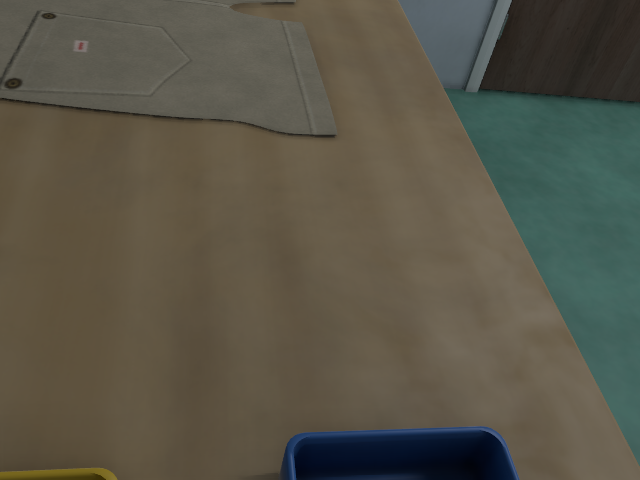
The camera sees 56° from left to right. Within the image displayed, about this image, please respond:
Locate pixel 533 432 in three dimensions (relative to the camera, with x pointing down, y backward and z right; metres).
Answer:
(0.086, -0.270, 0.095)

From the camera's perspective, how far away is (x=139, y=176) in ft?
1.16

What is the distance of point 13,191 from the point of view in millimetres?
329

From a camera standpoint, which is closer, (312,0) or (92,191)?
(92,191)

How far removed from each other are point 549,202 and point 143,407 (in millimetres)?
1731

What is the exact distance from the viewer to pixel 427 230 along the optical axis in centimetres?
36.0

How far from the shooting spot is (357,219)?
0.36 meters

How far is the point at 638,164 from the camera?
2040mm

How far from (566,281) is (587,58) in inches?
41.96

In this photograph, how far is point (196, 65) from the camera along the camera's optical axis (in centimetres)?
45.0

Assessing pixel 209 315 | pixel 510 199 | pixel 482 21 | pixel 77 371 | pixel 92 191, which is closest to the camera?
pixel 77 371

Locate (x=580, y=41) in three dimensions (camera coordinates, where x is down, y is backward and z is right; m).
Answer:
(-0.707, -2.156, 0.928)

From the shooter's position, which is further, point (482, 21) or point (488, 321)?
point (482, 21)

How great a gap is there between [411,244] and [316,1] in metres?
0.33

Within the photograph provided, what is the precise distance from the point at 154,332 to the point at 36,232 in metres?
0.09

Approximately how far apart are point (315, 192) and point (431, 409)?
15.3 cm

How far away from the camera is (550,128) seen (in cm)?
212.4

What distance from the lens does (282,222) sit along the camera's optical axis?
345mm

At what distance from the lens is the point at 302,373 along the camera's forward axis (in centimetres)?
27.3

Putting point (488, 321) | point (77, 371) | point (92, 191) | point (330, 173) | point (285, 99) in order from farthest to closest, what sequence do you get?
1. point (285, 99)
2. point (330, 173)
3. point (92, 191)
4. point (488, 321)
5. point (77, 371)

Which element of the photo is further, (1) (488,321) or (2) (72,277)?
(1) (488,321)

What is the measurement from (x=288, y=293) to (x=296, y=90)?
196 millimetres

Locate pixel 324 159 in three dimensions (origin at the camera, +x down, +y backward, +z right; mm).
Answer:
(-53, -396, 3)
